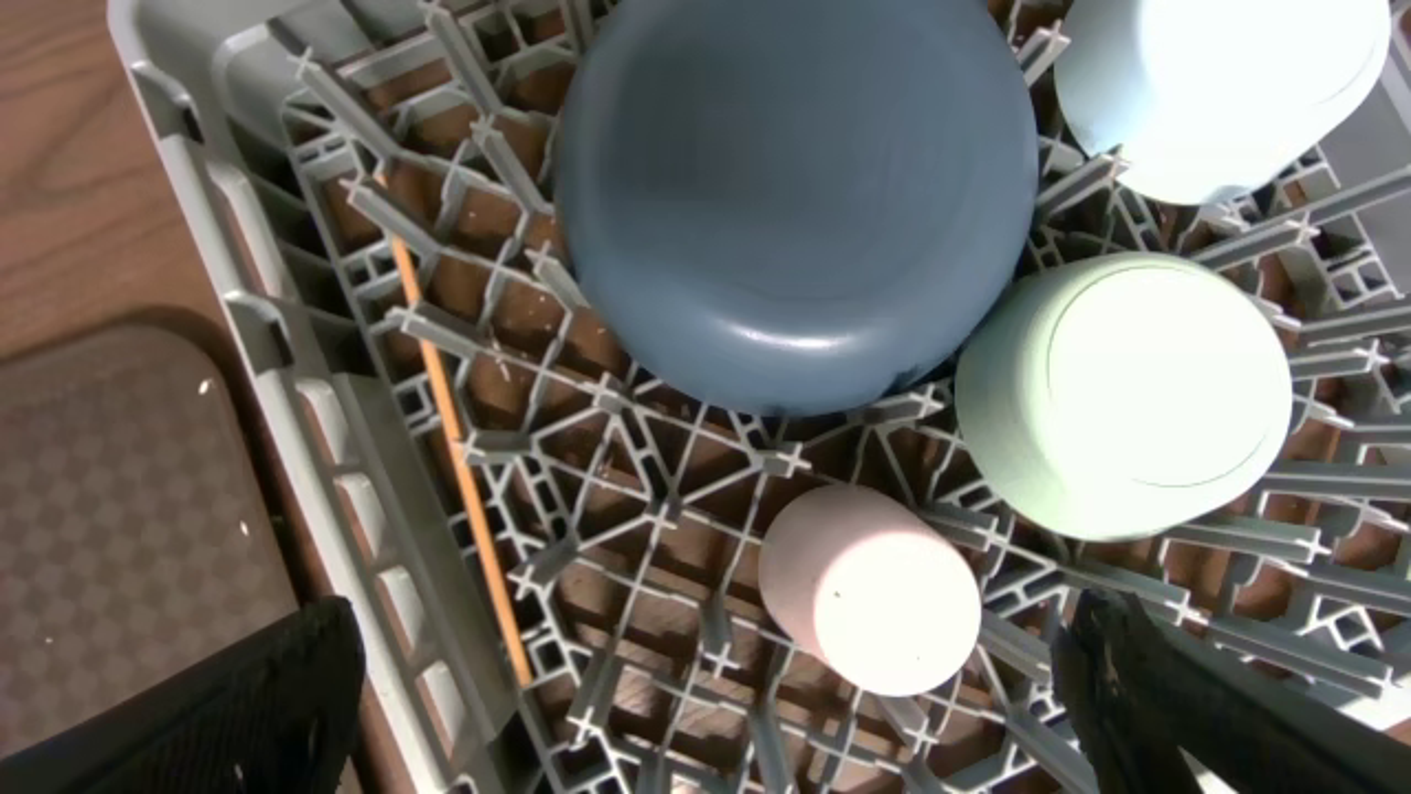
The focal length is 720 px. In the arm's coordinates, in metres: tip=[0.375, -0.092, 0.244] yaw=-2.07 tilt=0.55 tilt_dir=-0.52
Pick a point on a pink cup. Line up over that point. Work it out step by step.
Pink cup: at (869, 592)
Spot straight below the gripper: (696, 529)
Error right in the image ~ 0.058 m
Error up in the image ~ -0.013 m
Image right, in the arm's axes = (cos(yaw), sin(yaw)) = (cos(-2.07), sin(-2.07)) = (-0.479, -0.878)
Image up, in the arm's axes = (-sin(yaw), cos(yaw)) = (0.878, -0.479)
Move = error right * image right + error up * image up = 0.058 * (-0.479, -0.878) + (-0.013) * (0.878, -0.479) = (-0.039, -0.045) m
New position = tip + move = (0.375, -0.092) + (-0.039, -0.045) = (0.336, -0.137) m
Distance to move = sqrt((-0.039)**2 + (-0.045)**2) = 0.060 m
Lined up before the move (within 0.02 m)? 0.060 >= 0.02, so no
